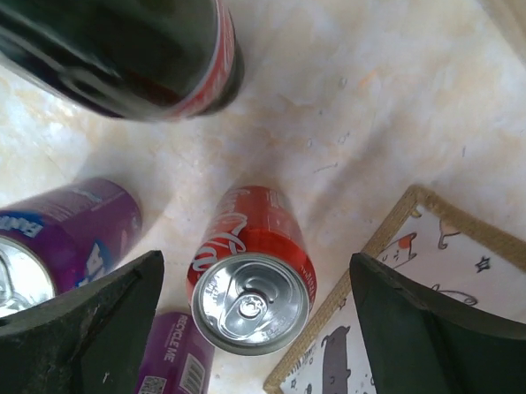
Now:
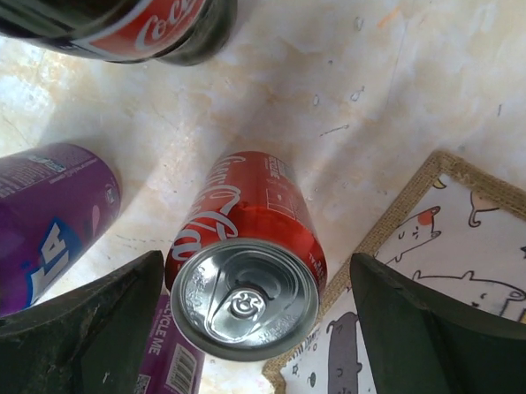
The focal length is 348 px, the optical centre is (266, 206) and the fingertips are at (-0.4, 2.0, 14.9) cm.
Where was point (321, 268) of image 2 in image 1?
[311, 279]
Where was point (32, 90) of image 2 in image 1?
[73, 135]
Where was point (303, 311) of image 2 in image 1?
[297, 313]
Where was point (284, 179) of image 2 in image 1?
[282, 209]
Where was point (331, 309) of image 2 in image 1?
[326, 326]
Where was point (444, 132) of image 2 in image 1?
[418, 170]
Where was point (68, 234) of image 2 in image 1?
[104, 253]
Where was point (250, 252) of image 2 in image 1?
[255, 264]
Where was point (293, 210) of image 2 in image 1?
[290, 233]
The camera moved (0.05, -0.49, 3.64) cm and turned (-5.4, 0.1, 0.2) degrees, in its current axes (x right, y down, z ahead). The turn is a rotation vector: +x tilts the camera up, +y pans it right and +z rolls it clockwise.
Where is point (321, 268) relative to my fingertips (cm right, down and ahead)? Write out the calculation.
In image 1: (311, 279)
Lens distortion: small
Corrected for the turn = (311, 279) rotated by (5.4, -0.1, -0.2) degrees = (310, 245)
Disparity in y = 245 - 268 = -23 px
Pixels from centre = 245 - 206 = 39 px
Depth = (focal length * move down - pixels from centre * move ahead) / disparity = (348 * (-0.49) - 39 * 3.64) / (-23) = (-170.52 - 141.96) / (-23) = -312.48 / (-23) = 13.6 cm
Right of the camera = (x - centre x) * depth / focal length = (321 - 266) * 13.6 / 348 = 2.1 cm
Down from the camera = (y - centre y) * depth / focal length = (268 - 206) * 13.6 / 348 = 2.4 cm
Offset = (right, down, depth) - fingertips = (2.1, 2.4, 13.6) - (-0.4, 2.0, 14.9) = (2.5, 0.4, -1.3) cm
Between the fingers? maybe
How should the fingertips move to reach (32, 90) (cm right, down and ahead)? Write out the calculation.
In image 1: (73, 135)
Lens distortion: small
Corrected for the turn = (73, 135) rotated by (5.4, -0.1, -0.2) degrees = (67, 101)
Disparity in x = 67 - 32 = 35 px
Pixels from centre = 67 - 266 = -199 px
Depth = (focal length * move right - pixels from centre * move ahead) / disparity = (348 * 0.05 - (-199) * 3.64) / 35 = (17.4 - (-724.36)) / 35 = 741.76 / 35 = 21.2 cm
Right of the camera ~ -14.5 cm
Down from the camera ~ -7.2 cm
Offset = (right, down, depth) - fingertips = (-14.5, -7.2, 21.2) - (-0.4, 2.0, 14.9) = (-14.1, -9.2, 6.3) cm
Between the fingers? no
